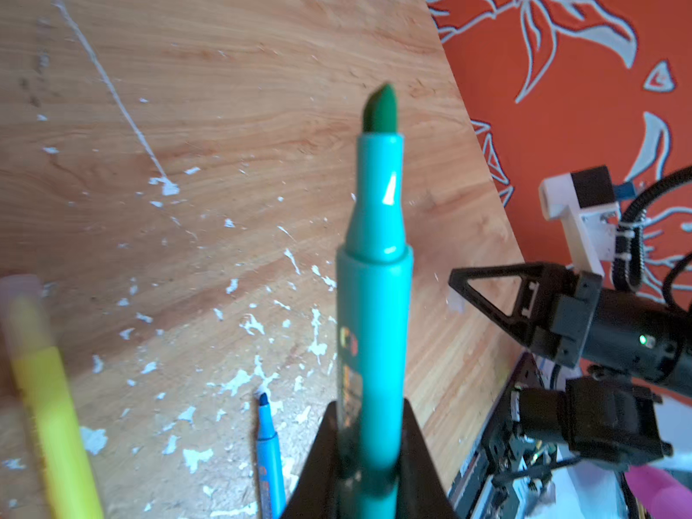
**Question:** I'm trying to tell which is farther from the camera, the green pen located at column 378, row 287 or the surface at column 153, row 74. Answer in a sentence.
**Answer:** Seen from the camera, of the green pen located at column 378, row 287 and the surface at column 153, row 74 the further one is the surface at column 153, row 74.

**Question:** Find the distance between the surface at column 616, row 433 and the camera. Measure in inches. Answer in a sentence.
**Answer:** The surface at column 616, row 433 has a depth from the camera of 12.3 inches.

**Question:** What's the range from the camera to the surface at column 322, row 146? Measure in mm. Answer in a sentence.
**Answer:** From the lens, the surface at column 322, row 146 is about 300 millimetres away.

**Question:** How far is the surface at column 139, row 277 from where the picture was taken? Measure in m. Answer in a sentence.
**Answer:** From where the picture was taken, the surface at column 139, row 277 is about 0.184 metres away.

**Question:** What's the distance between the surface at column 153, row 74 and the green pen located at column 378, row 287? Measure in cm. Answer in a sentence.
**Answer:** The straight-line distance between the surface at column 153, row 74 and the green pen located at column 378, row 287 is 25.1 centimetres.

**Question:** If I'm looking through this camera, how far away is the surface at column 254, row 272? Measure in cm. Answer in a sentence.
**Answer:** Measured from the camera, the surface at column 254, row 272 is 22.8 centimetres away.

